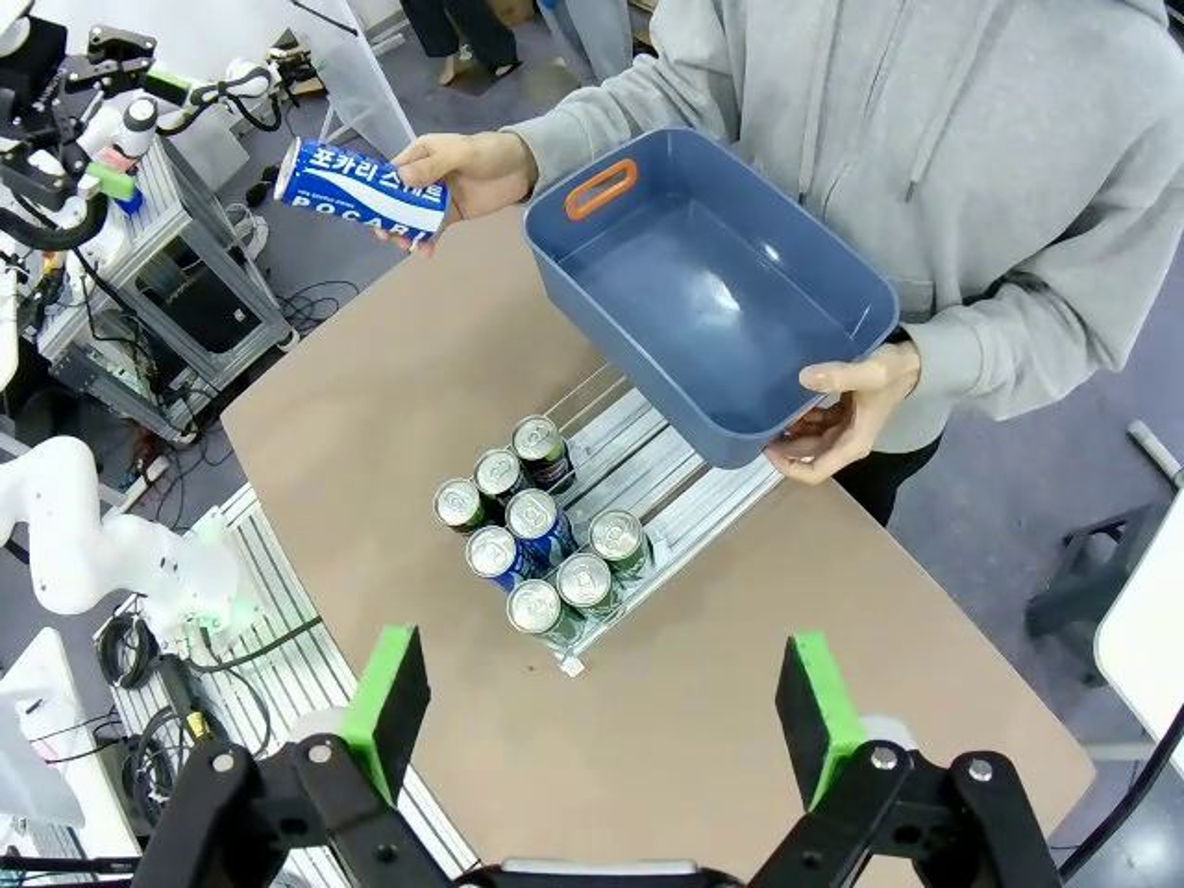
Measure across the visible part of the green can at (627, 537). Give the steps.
Real size ≈ 4.7 cm
Opposite edges: (604, 559), (641, 526)
Size in the image = √((641 - 604)² + (559 - 526)²) = 50 px
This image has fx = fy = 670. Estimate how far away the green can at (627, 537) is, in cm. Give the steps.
Distance from the camera = focal length × real size / size in the image = 670 × 4.7 / 50 = 63.0 cm
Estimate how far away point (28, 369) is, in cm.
187.6
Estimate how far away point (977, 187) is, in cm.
42.7
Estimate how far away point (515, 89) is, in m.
2.445
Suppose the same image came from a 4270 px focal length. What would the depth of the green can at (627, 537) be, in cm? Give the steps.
Distance from the camera = focal length × real size / size in the image = 4270 × 4.7 / 50 = 401.4 cm
